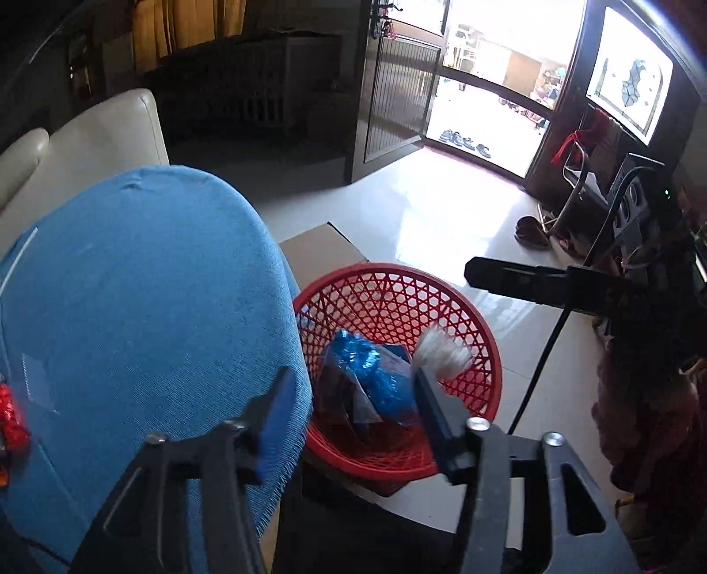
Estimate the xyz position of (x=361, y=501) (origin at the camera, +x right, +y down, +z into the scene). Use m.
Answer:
(0.008, 0.196, 0.216)

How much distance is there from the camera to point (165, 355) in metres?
0.19

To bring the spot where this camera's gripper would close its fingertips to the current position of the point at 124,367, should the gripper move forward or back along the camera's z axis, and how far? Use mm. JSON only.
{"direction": "forward", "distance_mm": 48}

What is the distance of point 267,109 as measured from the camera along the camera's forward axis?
1.42 metres

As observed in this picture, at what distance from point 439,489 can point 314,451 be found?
34.9cm

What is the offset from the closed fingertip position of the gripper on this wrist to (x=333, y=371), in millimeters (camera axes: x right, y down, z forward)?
(-22, 41, 161)

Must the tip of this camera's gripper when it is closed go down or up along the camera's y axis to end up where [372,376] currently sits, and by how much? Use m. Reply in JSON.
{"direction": "down", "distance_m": 0.047}

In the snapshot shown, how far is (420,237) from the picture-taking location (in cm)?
132.7

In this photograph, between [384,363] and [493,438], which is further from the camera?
[384,363]

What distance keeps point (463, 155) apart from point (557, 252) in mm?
1322

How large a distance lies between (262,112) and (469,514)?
6.724 ft

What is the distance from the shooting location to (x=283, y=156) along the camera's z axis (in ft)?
5.57

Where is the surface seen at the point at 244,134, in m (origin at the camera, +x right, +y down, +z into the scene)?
(-0.961, -1.491, 1.914)

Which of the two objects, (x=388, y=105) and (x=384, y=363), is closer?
(x=384, y=363)

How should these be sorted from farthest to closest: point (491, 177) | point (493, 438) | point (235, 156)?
point (491, 177)
point (235, 156)
point (493, 438)

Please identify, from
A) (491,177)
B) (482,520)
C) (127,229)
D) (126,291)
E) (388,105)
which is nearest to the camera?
(482,520)

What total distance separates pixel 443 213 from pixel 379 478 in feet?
5.12

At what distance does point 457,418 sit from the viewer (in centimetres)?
8.2

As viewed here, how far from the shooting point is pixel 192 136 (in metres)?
1.85

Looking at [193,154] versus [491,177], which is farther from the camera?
[491,177]

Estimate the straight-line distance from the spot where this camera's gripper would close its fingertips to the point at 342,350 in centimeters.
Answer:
17.2

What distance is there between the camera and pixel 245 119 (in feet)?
5.00

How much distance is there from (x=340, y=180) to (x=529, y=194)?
1848 millimetres

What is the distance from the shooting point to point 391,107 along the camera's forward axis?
1313 millimetres

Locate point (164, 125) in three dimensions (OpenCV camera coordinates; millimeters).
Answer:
(-1712, -1612, 1611)

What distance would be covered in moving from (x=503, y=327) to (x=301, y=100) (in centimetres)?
186.0

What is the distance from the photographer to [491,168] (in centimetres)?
214.6
